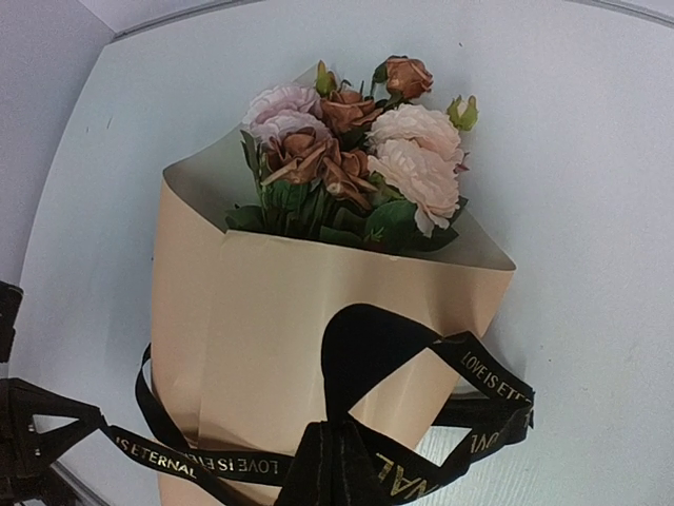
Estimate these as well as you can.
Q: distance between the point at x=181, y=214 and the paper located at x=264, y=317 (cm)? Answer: My estimate is 11.6 cm.
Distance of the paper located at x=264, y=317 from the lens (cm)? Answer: 24.4 cm, roughly.
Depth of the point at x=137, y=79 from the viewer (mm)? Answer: Looks like 460 mm.
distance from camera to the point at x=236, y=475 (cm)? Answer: Around 23.5 cm.
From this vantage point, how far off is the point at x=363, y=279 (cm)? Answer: 22.8 cm, roughly.
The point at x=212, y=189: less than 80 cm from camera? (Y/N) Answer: Y
